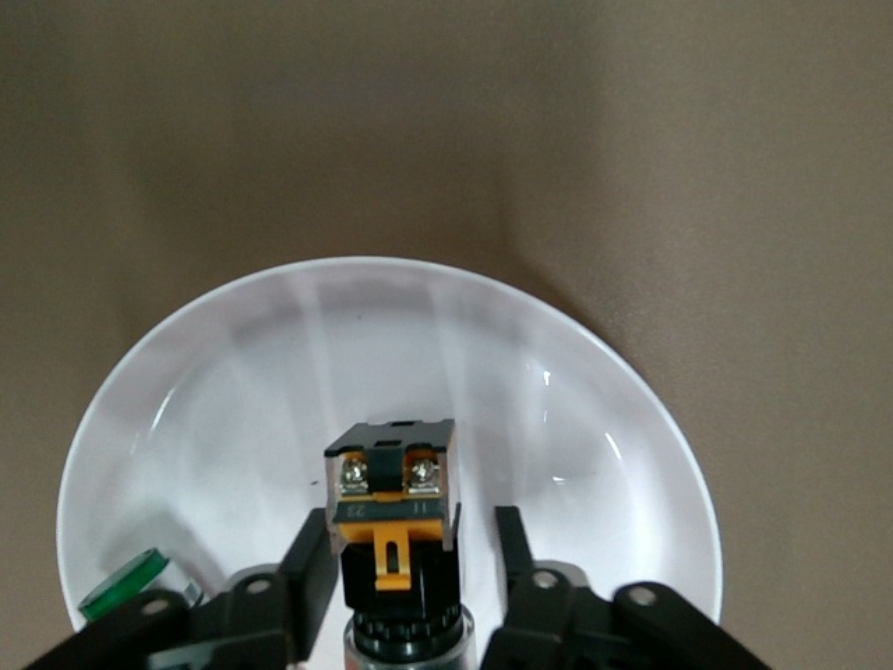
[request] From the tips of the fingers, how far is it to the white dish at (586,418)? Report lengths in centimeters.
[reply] About 6.3 cm straight-line.
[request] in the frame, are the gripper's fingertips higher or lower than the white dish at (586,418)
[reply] The gripper's fingertips are lower in the frame.
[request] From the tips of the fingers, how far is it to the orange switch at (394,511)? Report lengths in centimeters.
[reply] About 4.7 cm straight-line.
